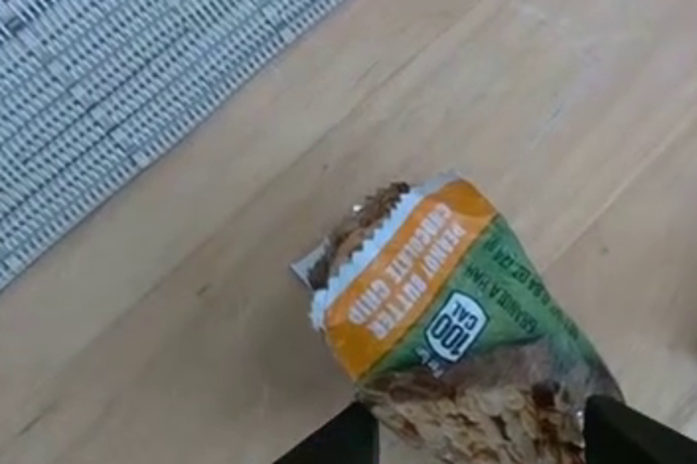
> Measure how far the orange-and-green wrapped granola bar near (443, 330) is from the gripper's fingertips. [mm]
Around 19 mm, I'd say.
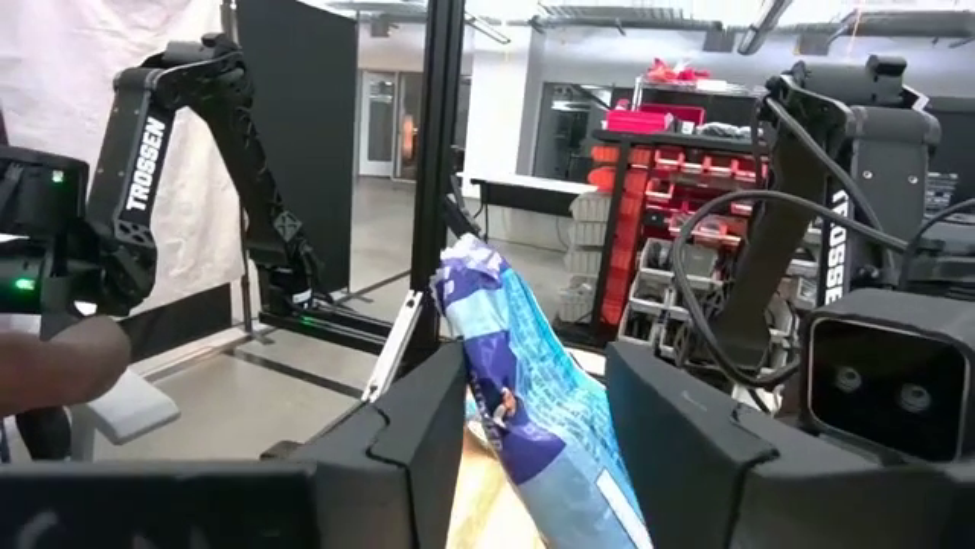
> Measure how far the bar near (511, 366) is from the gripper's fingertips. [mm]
Around 6 mm, I'd say.
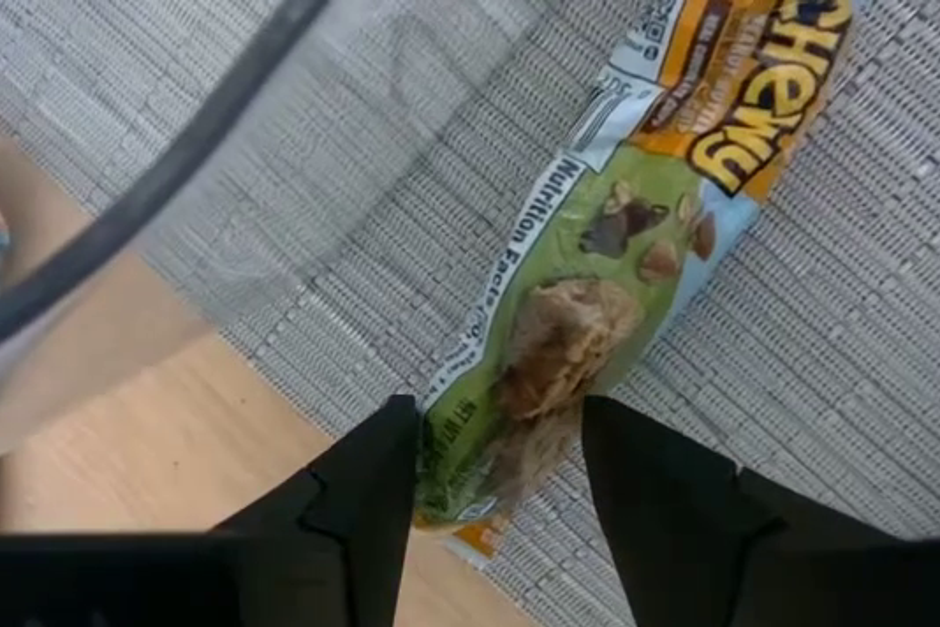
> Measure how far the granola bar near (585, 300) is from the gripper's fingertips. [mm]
Around 30 mm, I'd say.
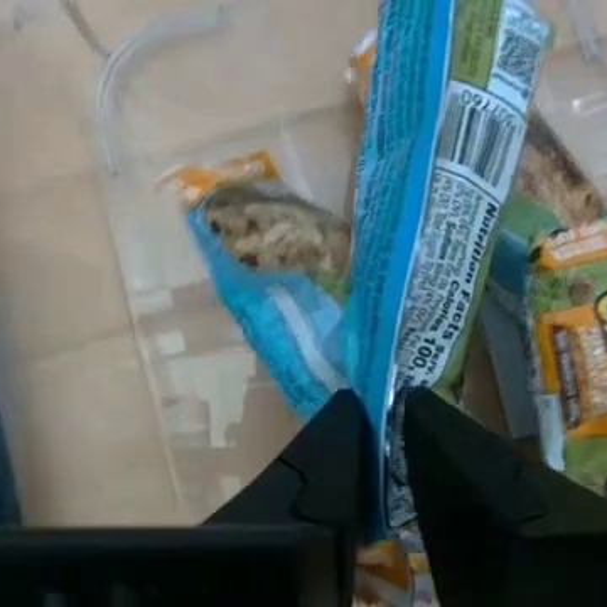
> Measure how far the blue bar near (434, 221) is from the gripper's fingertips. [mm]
Around 37 mm, I'd say.
